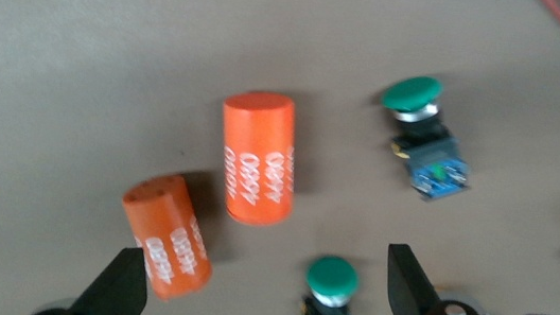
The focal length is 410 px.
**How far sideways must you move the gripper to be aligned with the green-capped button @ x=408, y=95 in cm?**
Just about 8.3 cm right.

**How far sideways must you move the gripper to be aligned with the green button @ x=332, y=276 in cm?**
Just about 3.8 cm right.

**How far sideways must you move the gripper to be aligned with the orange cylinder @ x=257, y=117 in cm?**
Just about 1.3 cm left.

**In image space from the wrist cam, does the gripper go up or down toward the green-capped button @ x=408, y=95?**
Shift up.

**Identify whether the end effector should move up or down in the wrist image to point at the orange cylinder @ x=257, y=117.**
Up, as the camera sees it.

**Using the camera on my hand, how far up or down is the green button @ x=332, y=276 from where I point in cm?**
Just 8.3 cm down.

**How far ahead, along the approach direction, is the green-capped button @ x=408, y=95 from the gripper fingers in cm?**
Estimated 10.4 cm.

